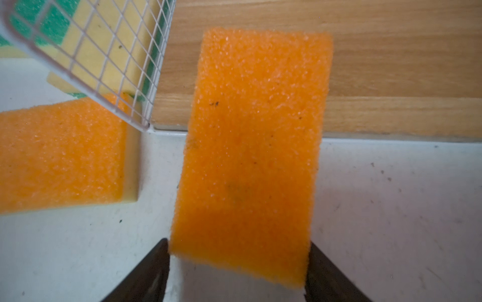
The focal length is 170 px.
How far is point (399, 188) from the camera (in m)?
0.099
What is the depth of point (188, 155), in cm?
8.9
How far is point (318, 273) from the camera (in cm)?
7.3
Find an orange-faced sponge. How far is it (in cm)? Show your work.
Location: (241, 222)
Edges: (185, 145), (317, 161)
Span in pixels = √((317 − 185)² + (161 − 145)²) = 133 px
Actual span ≈ 6.7 cm
Distance = focal length × actual span / span in pixels = 170 × 6.7 / 133 = 8.6 cm
